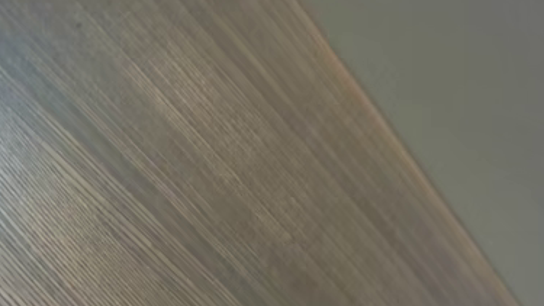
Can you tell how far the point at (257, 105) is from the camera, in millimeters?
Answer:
Roughly 383 mm.
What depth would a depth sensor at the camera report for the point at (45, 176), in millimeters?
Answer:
Roughly 258 mm.
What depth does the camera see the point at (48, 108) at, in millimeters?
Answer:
Roughly 273 mm.
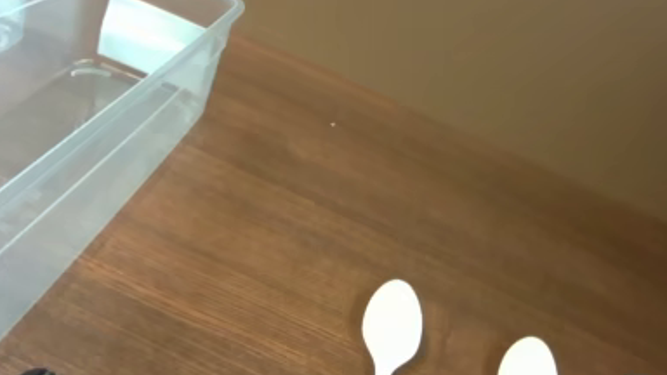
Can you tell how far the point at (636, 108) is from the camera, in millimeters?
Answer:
Roughly 575 mm.
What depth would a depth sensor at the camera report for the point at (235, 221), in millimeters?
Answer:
Roughly 378 mm.
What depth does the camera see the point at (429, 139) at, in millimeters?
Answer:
Roughly 584 mm.
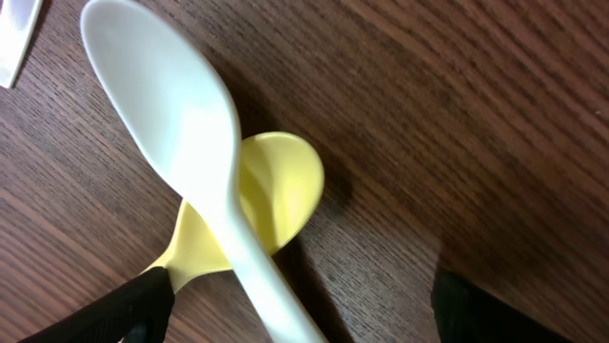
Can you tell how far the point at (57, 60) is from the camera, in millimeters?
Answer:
Roughly 97 mm.
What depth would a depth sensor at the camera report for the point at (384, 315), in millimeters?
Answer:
Roughly 105 mm.
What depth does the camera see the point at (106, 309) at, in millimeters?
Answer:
Roughly 66 mm.
